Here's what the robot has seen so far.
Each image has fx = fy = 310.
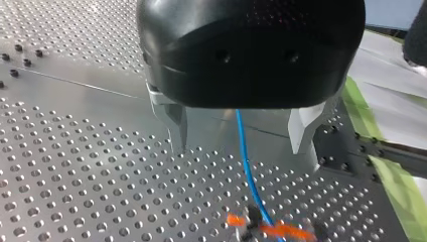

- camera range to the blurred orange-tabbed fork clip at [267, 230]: 31.1cm
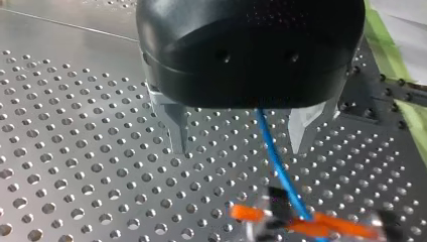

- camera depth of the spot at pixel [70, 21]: 36.4cm
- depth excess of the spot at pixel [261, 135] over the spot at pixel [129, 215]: 8.0cm
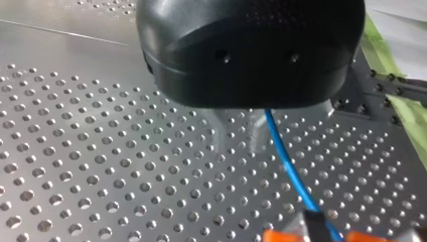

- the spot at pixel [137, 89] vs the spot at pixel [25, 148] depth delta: 6.8cm
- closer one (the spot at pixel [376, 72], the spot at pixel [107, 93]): the spot at pixel [107, 93]
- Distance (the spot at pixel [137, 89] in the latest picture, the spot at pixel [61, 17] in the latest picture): 14.5cm
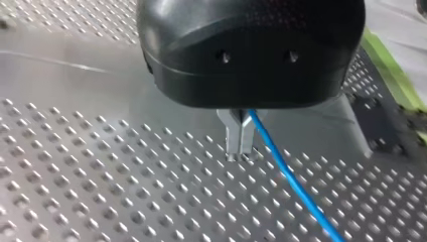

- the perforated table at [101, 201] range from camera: 22.8cm
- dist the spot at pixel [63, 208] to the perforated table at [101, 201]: 2.5cm
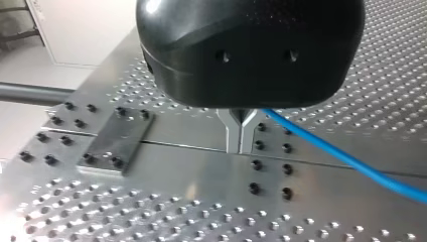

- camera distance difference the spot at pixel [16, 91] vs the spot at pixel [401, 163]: 15.7cm
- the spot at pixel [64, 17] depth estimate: 158.0cm
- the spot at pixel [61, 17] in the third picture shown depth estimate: 36.4cm
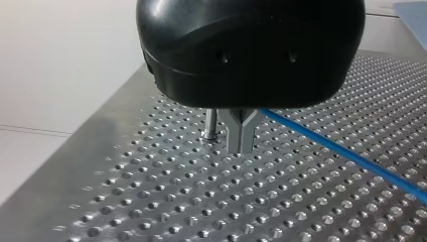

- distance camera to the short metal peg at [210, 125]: 30.9cm
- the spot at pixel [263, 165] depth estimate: 28.3cm
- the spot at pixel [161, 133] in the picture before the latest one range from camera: 35.0cm
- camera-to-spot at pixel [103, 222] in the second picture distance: 22.5cm
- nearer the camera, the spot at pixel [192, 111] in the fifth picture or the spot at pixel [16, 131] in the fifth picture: the spot at pixel [192, 111] in the fifth picture
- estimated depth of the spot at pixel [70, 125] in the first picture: 35.8cm
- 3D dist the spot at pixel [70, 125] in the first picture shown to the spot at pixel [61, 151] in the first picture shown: 4.4cm
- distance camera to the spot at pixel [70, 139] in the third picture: 25.8cm
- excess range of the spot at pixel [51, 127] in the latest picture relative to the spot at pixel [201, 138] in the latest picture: 114.0cm
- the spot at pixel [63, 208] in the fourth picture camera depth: 21.7cm
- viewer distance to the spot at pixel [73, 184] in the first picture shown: 30.4cm
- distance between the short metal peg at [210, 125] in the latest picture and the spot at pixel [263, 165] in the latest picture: 6.7cm
